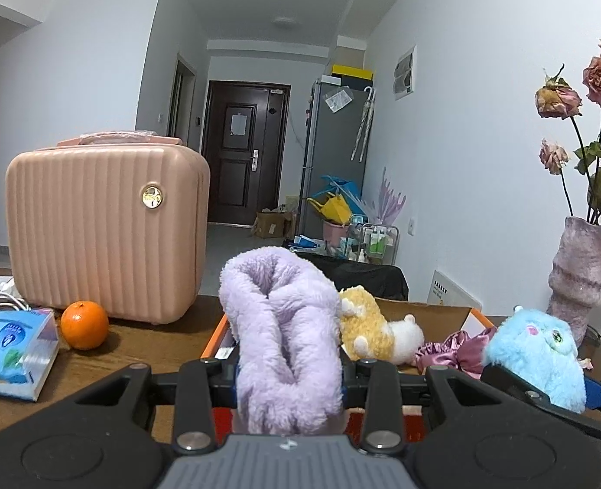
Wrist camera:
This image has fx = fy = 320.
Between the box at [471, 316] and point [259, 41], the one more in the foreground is the box at [471, 316].
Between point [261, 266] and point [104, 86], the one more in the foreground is point [261, 266].
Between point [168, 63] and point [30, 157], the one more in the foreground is point [30, 157].
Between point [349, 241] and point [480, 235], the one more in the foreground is point [480, 235].
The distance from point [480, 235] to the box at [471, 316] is 0.9 metres.
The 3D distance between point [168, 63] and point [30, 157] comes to 3.0 metres.
